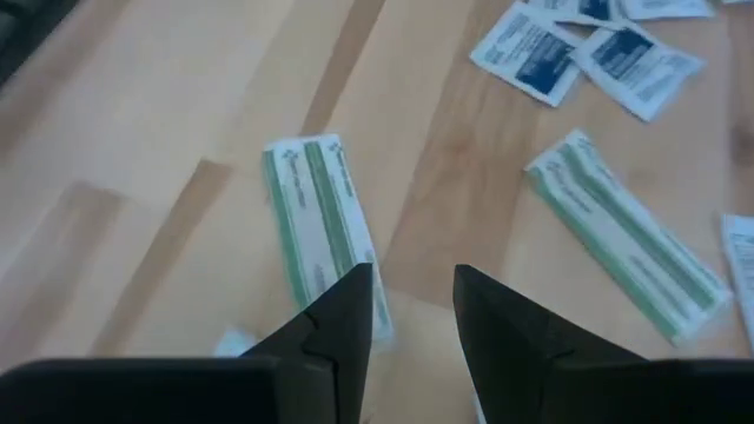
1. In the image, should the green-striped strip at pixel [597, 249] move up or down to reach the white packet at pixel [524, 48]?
Up.
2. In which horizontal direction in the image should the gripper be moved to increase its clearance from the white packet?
Left.
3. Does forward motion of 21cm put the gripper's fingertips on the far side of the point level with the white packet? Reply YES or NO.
YES.
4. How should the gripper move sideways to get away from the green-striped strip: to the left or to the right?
Left.
